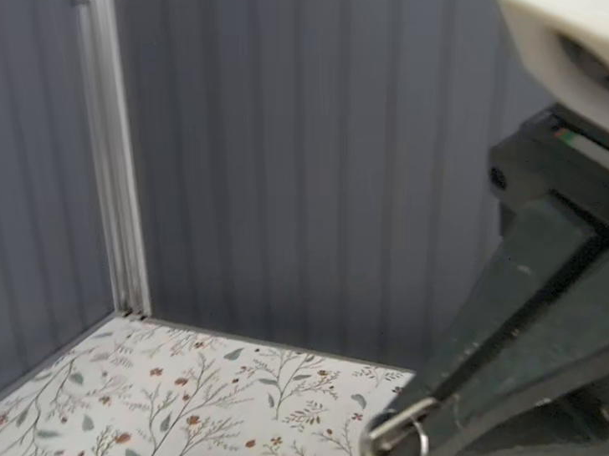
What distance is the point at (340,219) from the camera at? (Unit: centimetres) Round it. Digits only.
73

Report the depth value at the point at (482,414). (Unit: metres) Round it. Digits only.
0.14

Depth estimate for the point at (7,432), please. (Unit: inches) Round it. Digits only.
22

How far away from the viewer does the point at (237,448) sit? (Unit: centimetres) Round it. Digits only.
55

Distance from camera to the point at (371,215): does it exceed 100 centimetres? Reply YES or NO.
NO

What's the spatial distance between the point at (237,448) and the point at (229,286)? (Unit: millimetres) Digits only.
303

